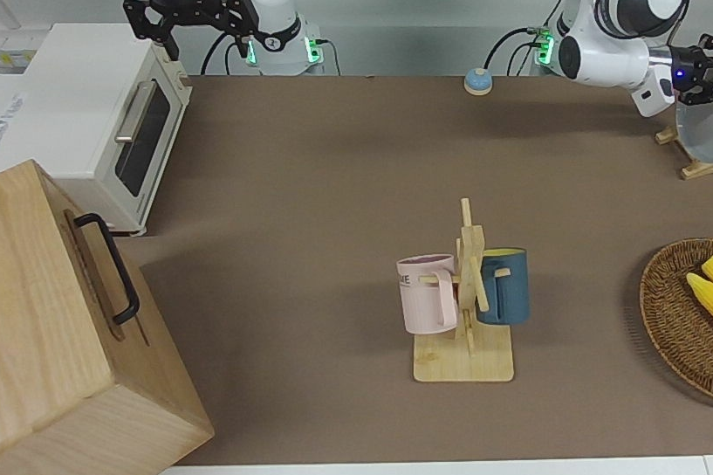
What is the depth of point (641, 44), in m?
0.901
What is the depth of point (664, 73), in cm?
90.3
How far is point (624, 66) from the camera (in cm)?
88.3
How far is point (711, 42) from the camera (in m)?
0.946
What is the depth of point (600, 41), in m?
0.873
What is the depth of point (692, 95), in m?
0.992
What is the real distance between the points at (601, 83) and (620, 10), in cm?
13.3
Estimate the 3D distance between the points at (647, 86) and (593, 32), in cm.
13.8
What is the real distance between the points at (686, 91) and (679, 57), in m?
0.094
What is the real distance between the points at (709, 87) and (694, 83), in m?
0.039
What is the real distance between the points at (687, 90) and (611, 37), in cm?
21.0
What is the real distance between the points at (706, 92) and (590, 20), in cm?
29.4
